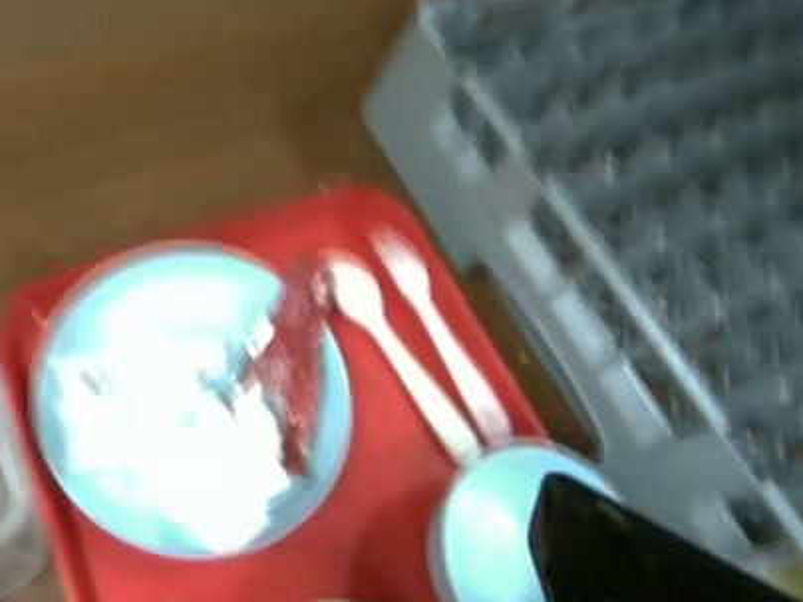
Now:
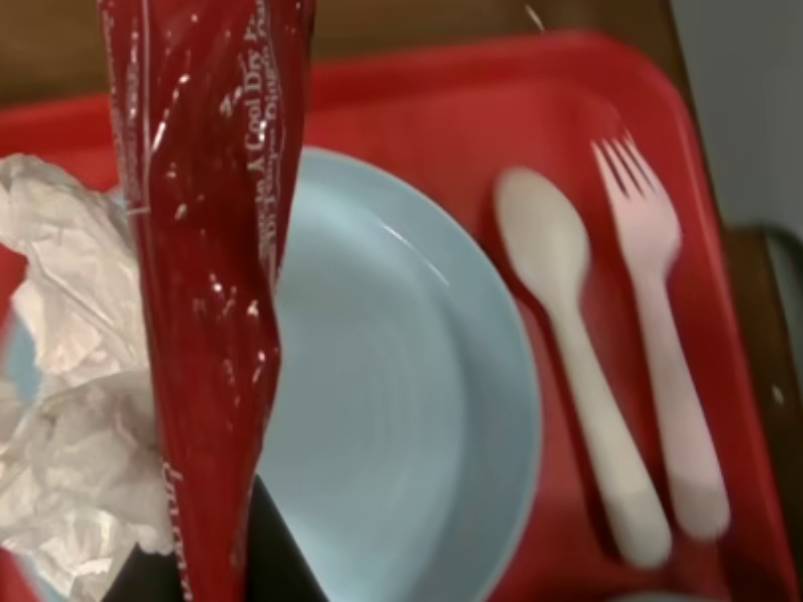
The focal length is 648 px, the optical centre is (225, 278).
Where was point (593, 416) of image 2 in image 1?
[411, 382]
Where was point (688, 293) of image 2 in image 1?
[445, 305]
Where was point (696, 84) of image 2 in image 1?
[418, 201]
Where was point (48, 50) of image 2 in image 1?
[65, 246]
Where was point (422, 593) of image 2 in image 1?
[335, 498]
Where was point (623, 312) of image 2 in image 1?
[414, 324]
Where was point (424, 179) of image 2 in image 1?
[281, 274]
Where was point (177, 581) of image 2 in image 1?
on the gripper
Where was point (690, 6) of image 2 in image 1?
[401, 165]
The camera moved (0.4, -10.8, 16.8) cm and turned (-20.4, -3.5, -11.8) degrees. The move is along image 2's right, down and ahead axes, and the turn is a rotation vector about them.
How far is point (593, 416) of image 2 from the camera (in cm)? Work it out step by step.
Same point in image 1: (411, 382)
Lens distortion: small
Without the rotation = (411, 382) rotated by (20.4, 3.5, 11.8) degrees = (452, 191)
Disparity in y = 191 − 416 = -225 px
Pixels from centre = 191 − 278 = -87 px
Depth = (focal length × move down − pixels from centre × move ahead) / disparity = (648 × (-10.8) − (-87) × 16.8) / (-225) = (-6998.4 − (-1461.6)) / (-225) = -5536.8 / (-225) = 24.6 cm
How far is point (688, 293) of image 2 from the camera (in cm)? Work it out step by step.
Same point in image 1: (445, 305)
Lens distortion: small
Without the rotation = (445, 305) rotated by (20.4, 3.5, 11.8) degrees = (513, 120)
Disparity in x = 513 − 688 = -175 px
Pixels from centre = 513 − 225 = 288 px
Depth = (focal length × move right − pixels from centre × move ahead) / disparity = (648 × 0.4 − 288 × 16.8) / (-175) = (259.2 − 4838.4) / (-175) = -4579.2 / (-175) = 26.2 cm
